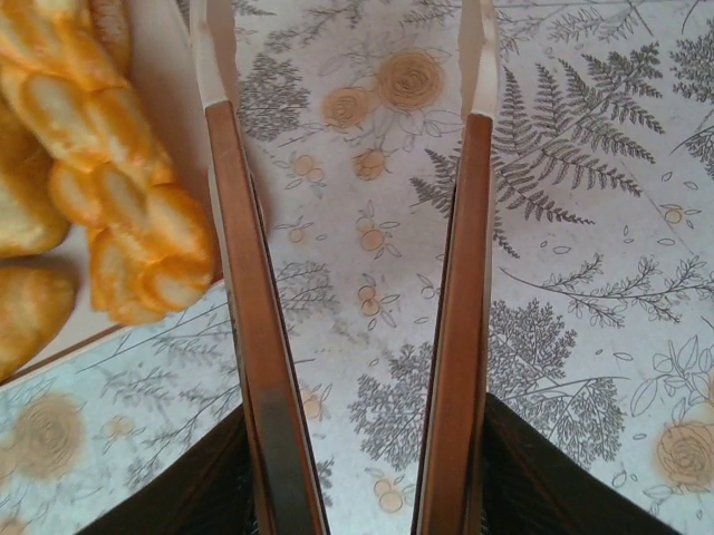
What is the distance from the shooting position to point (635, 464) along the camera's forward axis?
0.202 m

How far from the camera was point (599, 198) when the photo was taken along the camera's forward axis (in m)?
0.227

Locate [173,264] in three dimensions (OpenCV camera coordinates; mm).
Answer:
(-90, -3, 210)

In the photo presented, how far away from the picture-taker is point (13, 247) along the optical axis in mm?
239

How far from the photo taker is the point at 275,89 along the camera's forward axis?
26.4cm

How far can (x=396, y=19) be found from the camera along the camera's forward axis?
26.3 cm

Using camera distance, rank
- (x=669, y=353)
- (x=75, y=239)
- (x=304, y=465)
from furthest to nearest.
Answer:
1. (x=75, y=239)
2. (x=669, y=353)
3. (x=304, y=465)

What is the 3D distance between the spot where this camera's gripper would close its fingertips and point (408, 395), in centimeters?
13.0

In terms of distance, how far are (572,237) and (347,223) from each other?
0.119m

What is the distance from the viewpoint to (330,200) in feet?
0.807

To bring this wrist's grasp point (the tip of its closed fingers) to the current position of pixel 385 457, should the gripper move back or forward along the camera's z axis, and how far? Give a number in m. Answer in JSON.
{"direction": "forward", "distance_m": 0.120}

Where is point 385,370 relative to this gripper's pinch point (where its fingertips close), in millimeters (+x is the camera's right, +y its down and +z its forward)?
(12, 19, 128)

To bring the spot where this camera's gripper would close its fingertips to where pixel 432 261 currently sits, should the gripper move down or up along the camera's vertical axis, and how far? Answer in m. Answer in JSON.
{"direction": "up", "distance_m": 0.038}

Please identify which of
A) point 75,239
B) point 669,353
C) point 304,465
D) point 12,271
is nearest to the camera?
point 304,465

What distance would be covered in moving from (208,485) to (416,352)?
17.2 centimetres

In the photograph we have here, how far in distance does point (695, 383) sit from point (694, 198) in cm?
9.3

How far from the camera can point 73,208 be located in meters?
0.215

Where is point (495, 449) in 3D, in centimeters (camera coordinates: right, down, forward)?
(2.4, 3.1, 7.5)

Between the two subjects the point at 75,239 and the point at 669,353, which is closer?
the point at 669,353

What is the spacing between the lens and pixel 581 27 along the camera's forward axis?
0.246 meters

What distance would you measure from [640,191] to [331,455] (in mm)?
210

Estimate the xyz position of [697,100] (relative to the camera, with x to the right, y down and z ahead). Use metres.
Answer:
(0.181, -0.091, 0.230)

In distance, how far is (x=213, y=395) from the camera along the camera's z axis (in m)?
0.233

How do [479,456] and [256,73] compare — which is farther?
[256,73]

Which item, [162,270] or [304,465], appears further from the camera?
[162,270]

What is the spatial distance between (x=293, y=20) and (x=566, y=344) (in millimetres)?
249

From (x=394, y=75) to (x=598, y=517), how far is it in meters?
0.251
